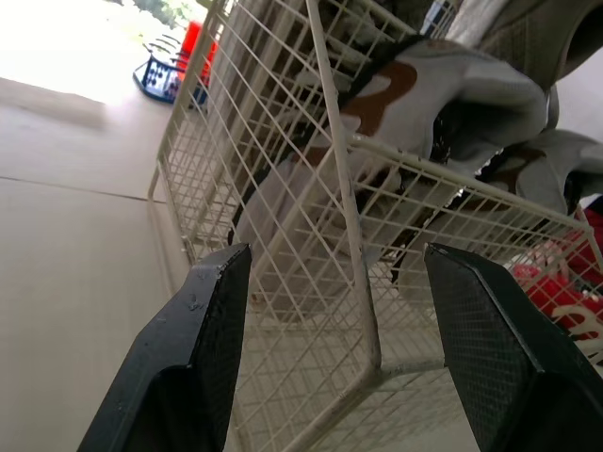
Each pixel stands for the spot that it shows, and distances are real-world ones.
The segment joining the spot at (86, 346) and the spot at (544, 40) has a length of 31 cm.
The scene depth at the spot at (421, 55) is 16 cm.
The distance between the lens and the spot at (168, 81) is 44 cm.
